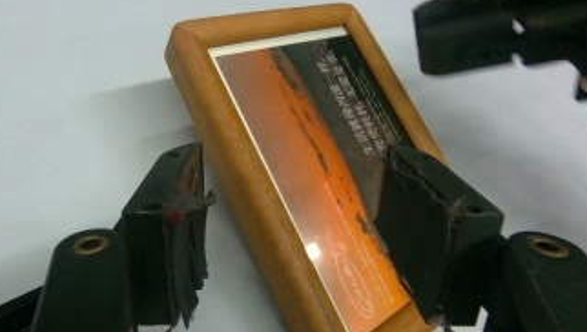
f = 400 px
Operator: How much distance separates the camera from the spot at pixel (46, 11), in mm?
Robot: 235 millimeters
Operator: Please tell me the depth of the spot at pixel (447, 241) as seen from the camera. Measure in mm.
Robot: 81 millimeters
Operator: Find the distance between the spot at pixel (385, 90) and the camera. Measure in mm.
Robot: 226 millimeters
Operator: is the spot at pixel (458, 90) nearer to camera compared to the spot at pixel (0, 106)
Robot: No
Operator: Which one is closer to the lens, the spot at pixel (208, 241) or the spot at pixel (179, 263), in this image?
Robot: The spot at pixel (179, 263)
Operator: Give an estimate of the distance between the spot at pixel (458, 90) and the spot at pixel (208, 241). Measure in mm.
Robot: 260 millimeters
